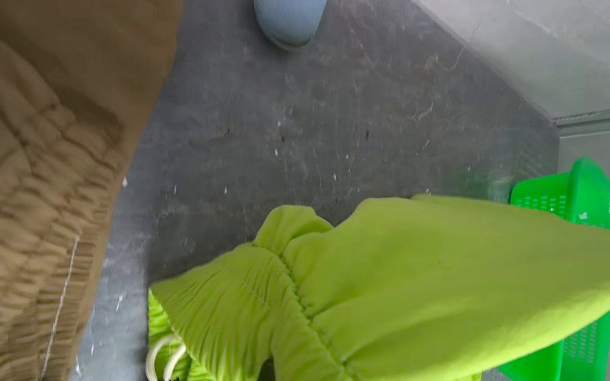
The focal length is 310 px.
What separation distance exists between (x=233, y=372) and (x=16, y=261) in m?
0.101

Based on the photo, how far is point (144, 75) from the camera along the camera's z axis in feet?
0.606

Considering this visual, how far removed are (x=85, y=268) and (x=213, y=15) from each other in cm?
19.4

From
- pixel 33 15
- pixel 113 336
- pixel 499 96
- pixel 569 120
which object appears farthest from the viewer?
pixel 569 120

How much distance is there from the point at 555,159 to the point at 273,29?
2.357 feet

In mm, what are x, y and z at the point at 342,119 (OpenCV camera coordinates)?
(38, -68, 326)

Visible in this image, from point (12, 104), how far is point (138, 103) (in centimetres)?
6.8

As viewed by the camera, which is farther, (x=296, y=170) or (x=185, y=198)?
(x=296, y=170)

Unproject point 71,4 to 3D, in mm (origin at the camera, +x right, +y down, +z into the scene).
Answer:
(-117, -86, 153)

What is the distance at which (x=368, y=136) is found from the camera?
1.143 feet

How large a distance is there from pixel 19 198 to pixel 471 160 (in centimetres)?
51.8

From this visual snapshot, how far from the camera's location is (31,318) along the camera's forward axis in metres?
0.151

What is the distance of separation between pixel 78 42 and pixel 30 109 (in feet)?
0.160

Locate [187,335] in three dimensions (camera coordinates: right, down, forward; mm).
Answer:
(-51, 59, 129)

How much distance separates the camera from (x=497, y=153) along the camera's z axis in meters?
0.535

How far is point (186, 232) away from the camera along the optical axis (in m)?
0.231

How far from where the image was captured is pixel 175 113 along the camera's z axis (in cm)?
22.7

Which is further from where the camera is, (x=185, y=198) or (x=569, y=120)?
(x=569, y=120)

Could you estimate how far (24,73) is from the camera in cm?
13.5

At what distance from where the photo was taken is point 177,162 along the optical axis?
8.96 inches

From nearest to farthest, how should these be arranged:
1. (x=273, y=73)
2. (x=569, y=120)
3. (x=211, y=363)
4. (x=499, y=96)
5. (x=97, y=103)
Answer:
(x=211, y=363)
(x=97, y=103)
(x=273, y=73)
(x=499, y=96)
(x=569, y=120)

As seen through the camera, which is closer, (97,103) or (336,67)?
(97,103)

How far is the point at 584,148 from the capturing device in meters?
0.716
